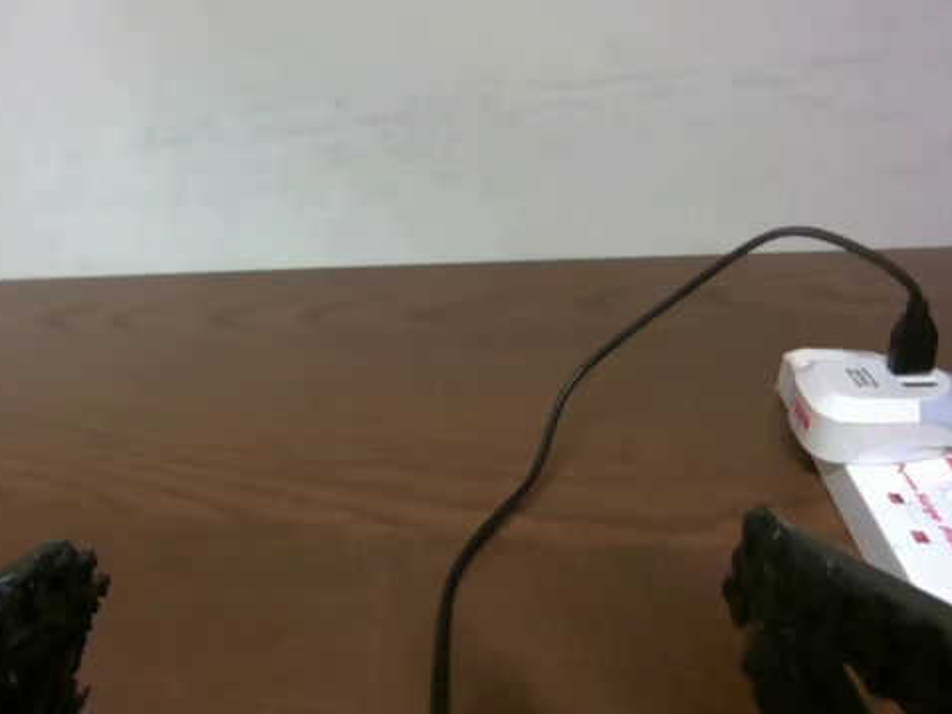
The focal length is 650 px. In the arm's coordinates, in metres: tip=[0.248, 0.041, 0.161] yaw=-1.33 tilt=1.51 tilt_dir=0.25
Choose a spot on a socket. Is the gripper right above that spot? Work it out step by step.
Socket: at (933, 494)
Going straight down, the gripper lands: below the image
Offset right in the image ≈ 0.215 m
Offset up in the image ≈ 0.150 m
Image right, in the arm's axes = (cos(yaw), sin(yaw)) = (cos(-1.33), sin(-1.33)) = (0.238, -0.971)
Image up, in the arm's axes = (-sin(yaw), cos(yaw)) = (0.971, 0.238)
Move = offset right * image right + offset up * image up = 0.215 * (0.238, -0.971) + 0.150 * (0.971, 0.238) = (0.197, -0.173) m
New position = tip + move = (0.248, 0.041) + (0.197, -0.173) = (0.445, -0.132) m
Distance to move = sqrt(0.197^2 + (-0.173)^2) = 0.262 m
Lined up (within 0.02 m)? 0.262 >= 0.02, so no
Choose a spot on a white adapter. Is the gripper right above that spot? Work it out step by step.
White adapter: at (853, 387)
Going straight down, the gripper lands: below the image
Offset right in the image ≈ 0.197 m
Offset up in the image ≈ 0.185 m
Image right, in the arm's axes = (cos(yaw), sin(yaw)) = (cos(-1.33), sin(-1.33)) = (0.238, -0.971)
Image up, in the arm's axes = (-sin(yaw), cos(yaw)) = (0.971, 0.238)
Move = offset right * image right + offset up * image up = 0.197 * (0.238, -0.971) + 0.185 * (0.971, 0.238) = (0.227, -0.147) m
New position = tip + move = (0.248, 0.041) + (0.227, -0.147) = (0.475, -0.106) m
Distance to move = sqrt(0.227^2 + (-0.147)^2) = 0.270 m
Lined up (within 0.02 m)? 0.270 >= 0.02, so no
